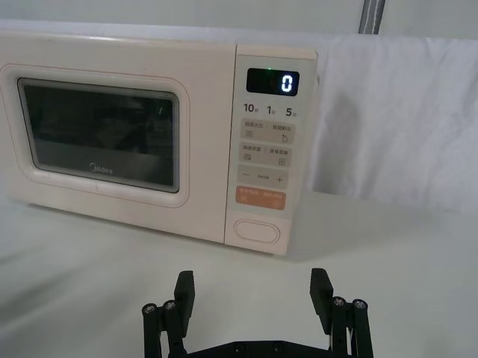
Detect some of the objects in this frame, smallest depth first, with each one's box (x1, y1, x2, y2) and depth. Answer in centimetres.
pink microwave oven: [0, 25, 317, 254], 34.0 cm
white curtain: [309, 36, 478, 212], 59.6 cm

